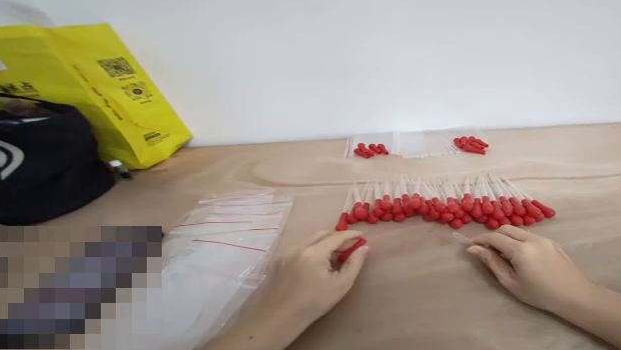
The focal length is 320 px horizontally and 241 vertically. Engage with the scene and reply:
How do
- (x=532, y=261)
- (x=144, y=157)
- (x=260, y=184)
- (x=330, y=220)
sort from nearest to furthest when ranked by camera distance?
(x=532, y=261) → (x=330, y=220) → (x=260, y=184) → (x=144, y=157)

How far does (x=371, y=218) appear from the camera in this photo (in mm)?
410

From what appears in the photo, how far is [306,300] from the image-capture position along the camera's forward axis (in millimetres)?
291

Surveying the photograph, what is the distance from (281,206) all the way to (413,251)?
21.2 centimetres

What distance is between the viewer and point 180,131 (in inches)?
29.94

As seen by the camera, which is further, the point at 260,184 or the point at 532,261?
the point at 260,184

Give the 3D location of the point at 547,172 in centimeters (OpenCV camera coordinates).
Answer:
(35.1, 0.2, 40.0)

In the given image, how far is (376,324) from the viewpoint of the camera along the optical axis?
296 mm

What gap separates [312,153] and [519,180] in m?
0.38

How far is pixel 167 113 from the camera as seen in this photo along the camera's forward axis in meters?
0.74

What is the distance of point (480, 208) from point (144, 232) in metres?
0.41

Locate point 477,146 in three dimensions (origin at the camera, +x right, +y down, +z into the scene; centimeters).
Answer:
(28.4, -6.3, 50.0)

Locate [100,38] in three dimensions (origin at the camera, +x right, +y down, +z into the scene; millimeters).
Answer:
(-317, -297, 639)

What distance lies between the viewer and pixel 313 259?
30.5 centimetres

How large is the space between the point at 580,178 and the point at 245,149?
611 mm

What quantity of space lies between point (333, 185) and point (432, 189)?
0.505ft

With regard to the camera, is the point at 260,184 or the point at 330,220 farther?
the point at 260,184

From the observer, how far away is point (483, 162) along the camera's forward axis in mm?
468

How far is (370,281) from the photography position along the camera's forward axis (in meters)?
0.33

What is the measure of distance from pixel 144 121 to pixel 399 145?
474mm

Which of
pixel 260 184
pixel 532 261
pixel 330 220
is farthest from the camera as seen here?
pixel 260 184

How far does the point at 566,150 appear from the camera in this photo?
441 mm
